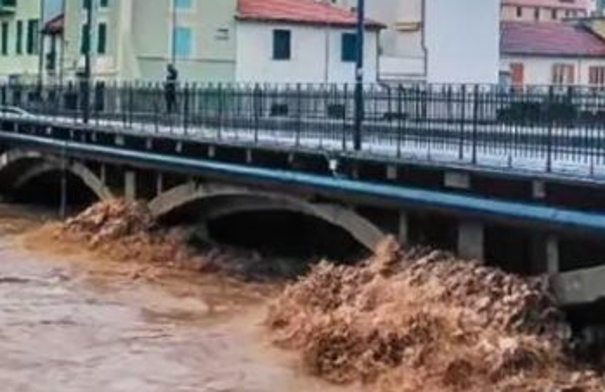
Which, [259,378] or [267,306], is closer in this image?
[259,378]

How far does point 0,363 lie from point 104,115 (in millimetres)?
18734

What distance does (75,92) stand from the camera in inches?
1584

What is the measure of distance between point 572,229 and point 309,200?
7376 mm

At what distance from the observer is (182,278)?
2659 cm

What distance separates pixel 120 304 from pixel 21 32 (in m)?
43.1

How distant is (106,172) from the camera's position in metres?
33.9

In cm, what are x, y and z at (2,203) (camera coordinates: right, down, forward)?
(-885, 23, 4326)

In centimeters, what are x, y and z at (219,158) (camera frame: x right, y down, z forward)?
(-156, -70, 2730)

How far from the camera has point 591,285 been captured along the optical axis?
1591 centimetres

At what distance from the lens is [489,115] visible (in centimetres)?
1991

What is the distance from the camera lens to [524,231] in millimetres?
17568

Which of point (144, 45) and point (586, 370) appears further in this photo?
point (144, 45)

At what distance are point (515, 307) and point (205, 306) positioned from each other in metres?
7.92

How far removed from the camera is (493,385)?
15.5 m

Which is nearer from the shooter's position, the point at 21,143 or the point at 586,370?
the point at 586,370

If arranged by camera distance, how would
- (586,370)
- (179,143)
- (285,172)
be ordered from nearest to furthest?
(586,370)
(285,172)
(179,143)

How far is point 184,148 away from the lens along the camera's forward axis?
1139 inches

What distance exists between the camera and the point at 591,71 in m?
60.9

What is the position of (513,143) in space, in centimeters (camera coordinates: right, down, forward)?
(282, -71, 1918)

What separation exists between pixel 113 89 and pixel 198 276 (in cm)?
1029

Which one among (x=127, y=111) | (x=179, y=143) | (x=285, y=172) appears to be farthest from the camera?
(x=127, y=111)

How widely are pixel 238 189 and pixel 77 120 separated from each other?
1195cm
